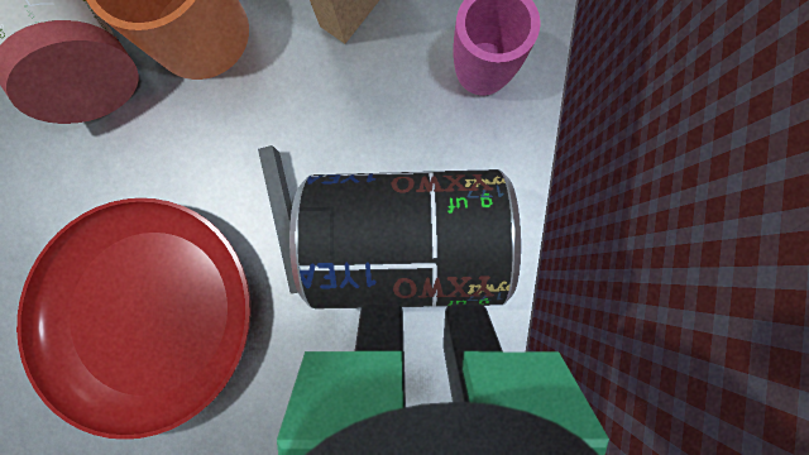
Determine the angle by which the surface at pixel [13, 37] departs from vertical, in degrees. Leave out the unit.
89

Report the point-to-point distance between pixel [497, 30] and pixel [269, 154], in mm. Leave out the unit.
163

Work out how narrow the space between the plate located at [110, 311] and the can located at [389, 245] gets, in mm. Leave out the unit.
41

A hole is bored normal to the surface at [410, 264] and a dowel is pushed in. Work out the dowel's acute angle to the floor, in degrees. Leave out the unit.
66

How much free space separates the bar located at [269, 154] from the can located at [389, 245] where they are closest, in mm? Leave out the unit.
8

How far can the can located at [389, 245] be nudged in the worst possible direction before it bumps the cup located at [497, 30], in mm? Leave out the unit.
56

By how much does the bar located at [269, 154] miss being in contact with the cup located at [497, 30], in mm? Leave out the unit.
126

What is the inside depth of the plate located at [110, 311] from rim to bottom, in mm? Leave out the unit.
15

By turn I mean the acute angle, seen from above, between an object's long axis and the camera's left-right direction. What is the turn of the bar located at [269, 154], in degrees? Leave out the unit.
75

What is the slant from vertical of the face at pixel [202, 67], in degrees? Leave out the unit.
2

